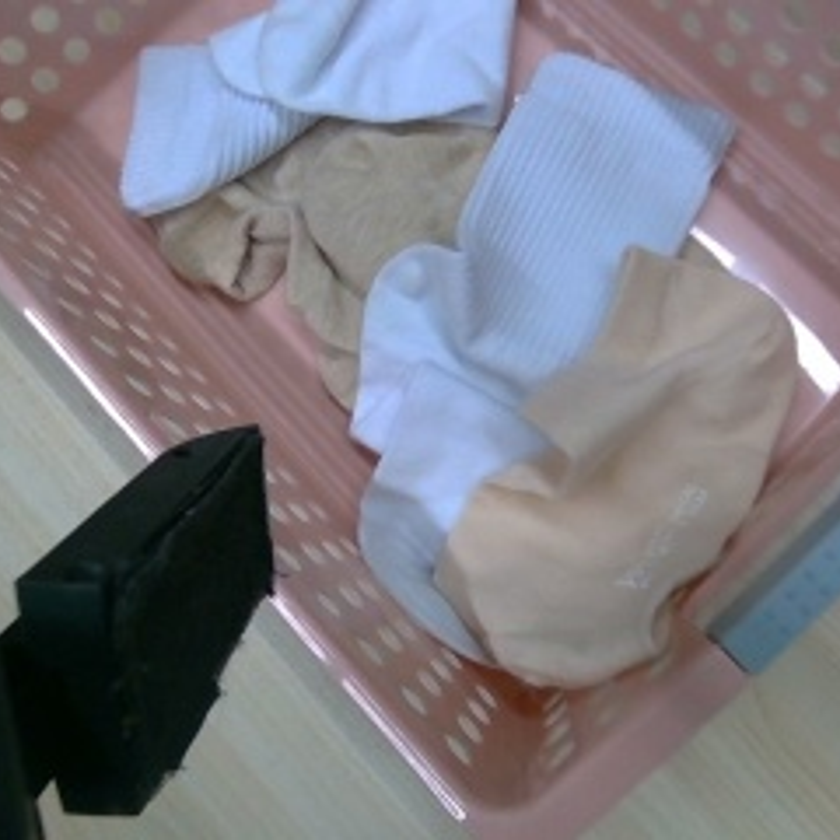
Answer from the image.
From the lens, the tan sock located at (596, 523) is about 22 cm away.
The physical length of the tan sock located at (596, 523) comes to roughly 14 cm.
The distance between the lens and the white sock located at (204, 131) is 26 cm.
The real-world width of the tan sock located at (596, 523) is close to 7 cm.
